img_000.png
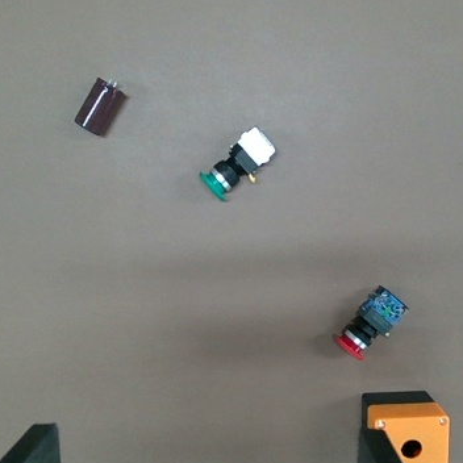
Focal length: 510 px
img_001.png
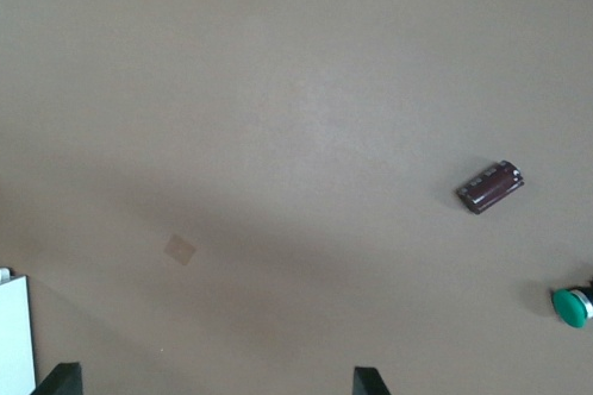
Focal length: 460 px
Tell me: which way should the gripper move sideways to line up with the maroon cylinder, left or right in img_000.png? left
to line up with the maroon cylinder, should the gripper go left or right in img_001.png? right
